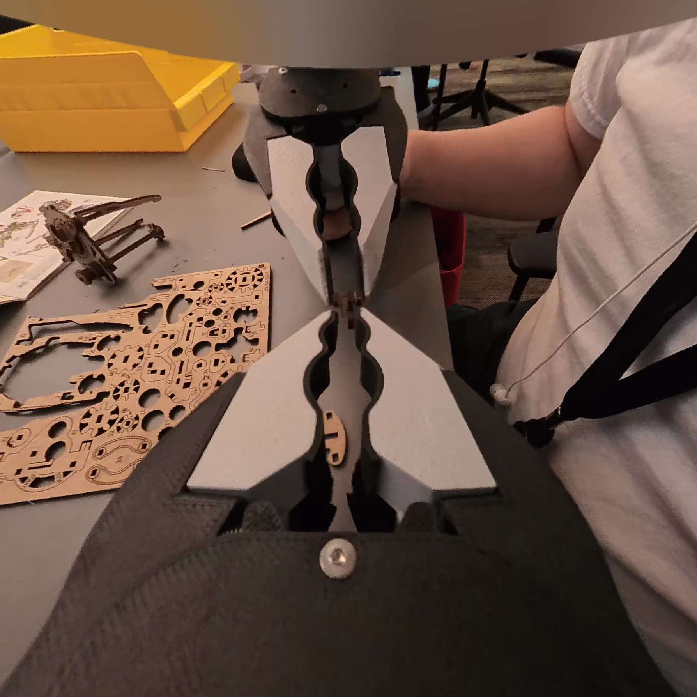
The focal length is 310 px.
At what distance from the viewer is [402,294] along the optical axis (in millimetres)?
238

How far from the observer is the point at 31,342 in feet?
0.749

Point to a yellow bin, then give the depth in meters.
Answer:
[96,95], 0.354 meters

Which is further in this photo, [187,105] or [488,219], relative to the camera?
[488,219]

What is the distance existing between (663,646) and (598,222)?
22.9 centimetres

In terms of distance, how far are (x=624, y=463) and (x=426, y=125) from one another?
2286mm

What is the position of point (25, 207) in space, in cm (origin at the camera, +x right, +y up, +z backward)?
(-35.7, 15.7, -34.2)

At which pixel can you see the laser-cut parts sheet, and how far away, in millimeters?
[128, 379], 202 millimeters

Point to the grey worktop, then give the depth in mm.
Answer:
(217, 192), 342 mm

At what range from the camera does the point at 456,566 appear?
5.0cm

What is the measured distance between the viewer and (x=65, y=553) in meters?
0.152

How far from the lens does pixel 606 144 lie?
0.183 m

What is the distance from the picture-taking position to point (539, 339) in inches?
9.22

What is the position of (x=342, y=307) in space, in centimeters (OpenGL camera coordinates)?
(-0.3, 2.0, -15.2)

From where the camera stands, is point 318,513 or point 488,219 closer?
point 318,513

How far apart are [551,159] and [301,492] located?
1.146ft

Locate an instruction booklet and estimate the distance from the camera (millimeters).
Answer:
(11, 249), 295 millimeters

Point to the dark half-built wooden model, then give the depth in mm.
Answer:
[87, 241], 238 mm

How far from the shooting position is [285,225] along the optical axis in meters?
0.160

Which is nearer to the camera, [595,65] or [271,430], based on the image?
[271,430]

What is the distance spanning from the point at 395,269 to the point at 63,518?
0.834 feet

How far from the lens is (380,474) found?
7.1cm
